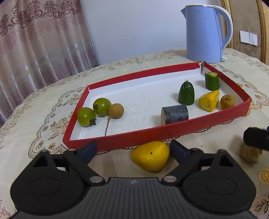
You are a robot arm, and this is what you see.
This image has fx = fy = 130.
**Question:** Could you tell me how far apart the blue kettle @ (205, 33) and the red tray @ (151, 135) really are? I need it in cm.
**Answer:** About 42.5 cm.

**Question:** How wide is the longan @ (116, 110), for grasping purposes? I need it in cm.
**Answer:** About 2.7 cm.

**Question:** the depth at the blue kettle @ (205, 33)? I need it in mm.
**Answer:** About 331 mm.

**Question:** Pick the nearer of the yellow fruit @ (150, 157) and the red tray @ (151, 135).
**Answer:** The yellow fruit.

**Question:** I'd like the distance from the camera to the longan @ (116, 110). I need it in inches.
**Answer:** About 8.4 in.

